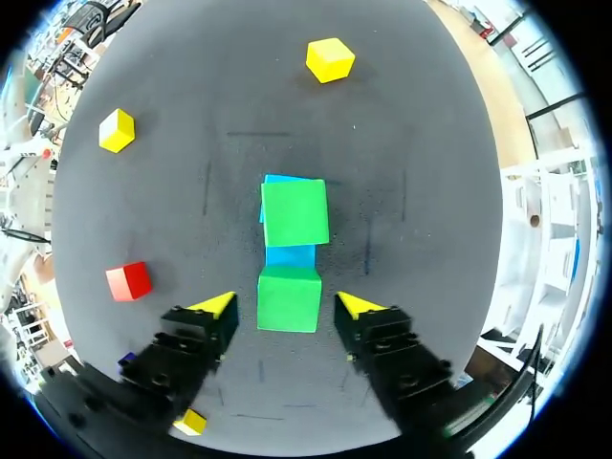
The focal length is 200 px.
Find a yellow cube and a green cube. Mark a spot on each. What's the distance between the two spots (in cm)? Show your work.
Yellow cube: pixel (330, 59), depth ≈ 12.0 cm
Green cube: pixel (294, 205), depth ≈ 8.9 cm
Offset across the image ≈ 12.6 cm
Depth offset = 12.0 - 8.9 = 3.1 cm
Distance = √(offset across the image² + depth offset²) = √(12.6² + 3.1²) = 13.0 cm
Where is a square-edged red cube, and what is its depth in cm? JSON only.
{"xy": [128, 281], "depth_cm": 11.9}
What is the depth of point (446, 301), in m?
0.146
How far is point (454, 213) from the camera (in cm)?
14.6
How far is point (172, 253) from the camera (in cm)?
14.7
